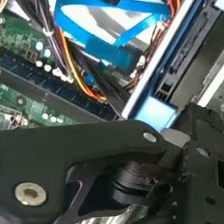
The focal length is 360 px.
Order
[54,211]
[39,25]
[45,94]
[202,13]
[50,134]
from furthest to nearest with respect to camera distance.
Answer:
[45,94] > [39,25] > [202,13] > [50,134] > [54,211]

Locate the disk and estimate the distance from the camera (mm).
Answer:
[191, 41], 206 mm

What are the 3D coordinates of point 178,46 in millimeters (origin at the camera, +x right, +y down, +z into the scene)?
(40, -39, 214)

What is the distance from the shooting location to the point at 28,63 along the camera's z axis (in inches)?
15.01

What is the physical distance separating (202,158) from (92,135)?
41 millimetres

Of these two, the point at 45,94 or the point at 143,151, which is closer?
the point at 143,151

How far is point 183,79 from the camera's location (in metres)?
0.215

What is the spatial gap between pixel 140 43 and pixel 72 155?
0.290 m

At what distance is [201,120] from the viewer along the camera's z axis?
0.143 meters

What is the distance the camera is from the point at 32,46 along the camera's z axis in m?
0.377

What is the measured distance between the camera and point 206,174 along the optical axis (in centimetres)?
10.7

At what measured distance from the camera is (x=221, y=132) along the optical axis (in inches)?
5.64

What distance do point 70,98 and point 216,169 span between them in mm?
270

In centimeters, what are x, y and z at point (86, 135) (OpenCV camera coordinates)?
(-0.7, 0.6, 9.9)

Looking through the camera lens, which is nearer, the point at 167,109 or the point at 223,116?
the point at 167,109

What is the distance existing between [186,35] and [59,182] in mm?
154

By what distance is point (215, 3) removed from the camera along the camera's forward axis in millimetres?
185

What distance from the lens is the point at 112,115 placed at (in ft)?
1.225
